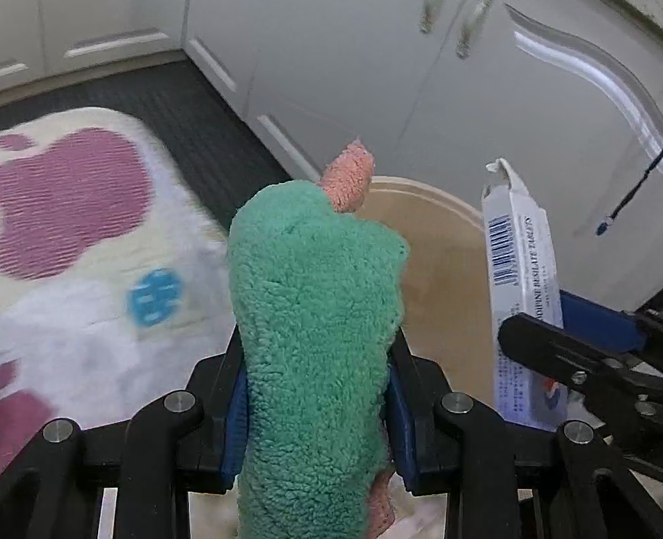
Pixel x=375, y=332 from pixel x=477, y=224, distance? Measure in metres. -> The segment joining pixel x=375, y=332 and pixel x=477, y=224 has a length of 0.368 metres.
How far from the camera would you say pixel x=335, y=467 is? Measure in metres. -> The estimated depth of pixel x=335, y=467 from the camera is 0.087 metres.
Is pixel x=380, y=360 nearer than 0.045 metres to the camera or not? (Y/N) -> N
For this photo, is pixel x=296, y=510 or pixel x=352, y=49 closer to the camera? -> Between pixel x=352, y=49 and pixel x=296, y=510, the nearer to the camera turns out to be pixel x=296, y=510.
